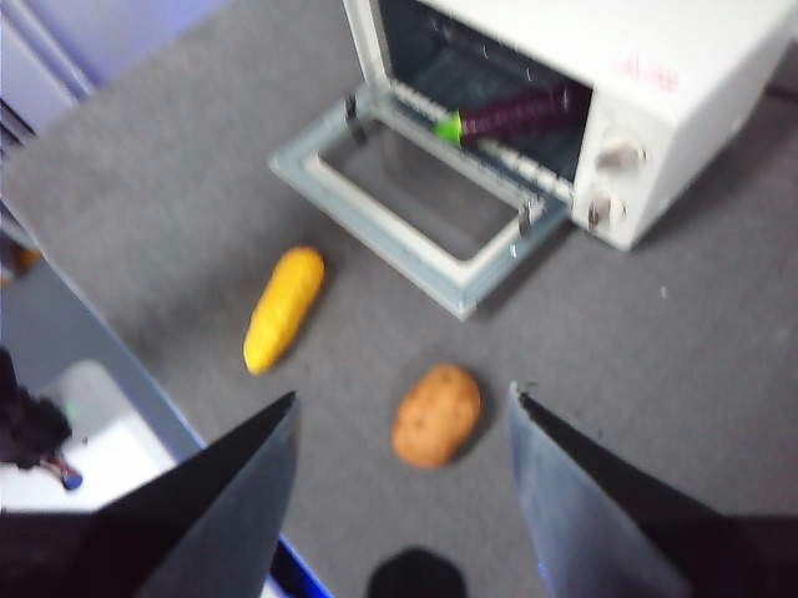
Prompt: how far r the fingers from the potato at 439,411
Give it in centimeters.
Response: 33.8 cm

